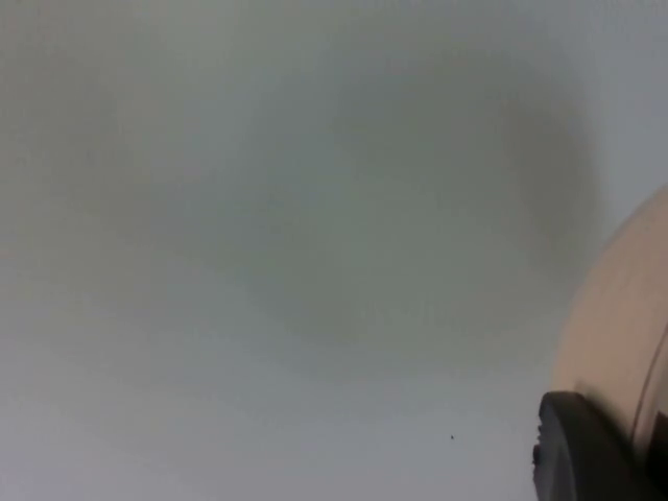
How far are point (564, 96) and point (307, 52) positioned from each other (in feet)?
0.346

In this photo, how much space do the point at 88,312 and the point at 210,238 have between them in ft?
0.168

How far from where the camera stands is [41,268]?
230 mm

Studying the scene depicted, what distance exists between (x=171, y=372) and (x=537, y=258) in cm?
15.0

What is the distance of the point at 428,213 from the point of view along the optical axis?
0.254 metres

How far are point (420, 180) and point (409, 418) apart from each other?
0.315ft

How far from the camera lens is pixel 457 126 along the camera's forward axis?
25.4 cm

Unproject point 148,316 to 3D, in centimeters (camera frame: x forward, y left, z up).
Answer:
(23.8, 7.0, -2.0)

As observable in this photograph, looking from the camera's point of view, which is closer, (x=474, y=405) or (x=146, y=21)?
(x=146, y=21)

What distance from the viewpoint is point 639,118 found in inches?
10.54

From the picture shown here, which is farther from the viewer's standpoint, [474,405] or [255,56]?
[474,405]

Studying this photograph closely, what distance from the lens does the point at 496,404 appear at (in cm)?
26.6

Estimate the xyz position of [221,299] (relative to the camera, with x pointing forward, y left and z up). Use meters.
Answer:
(0.242, 0.044, -0.014)

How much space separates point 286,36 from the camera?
0.783ft

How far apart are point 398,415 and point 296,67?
0.142 metres

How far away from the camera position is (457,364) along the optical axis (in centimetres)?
26.2

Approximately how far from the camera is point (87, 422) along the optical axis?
9.34 inches

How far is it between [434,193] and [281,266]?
67 millimetres

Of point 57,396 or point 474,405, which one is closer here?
point 57,396

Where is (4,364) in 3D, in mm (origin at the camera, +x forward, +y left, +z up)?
(230, 119, -37)

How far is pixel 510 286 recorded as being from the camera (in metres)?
0.261
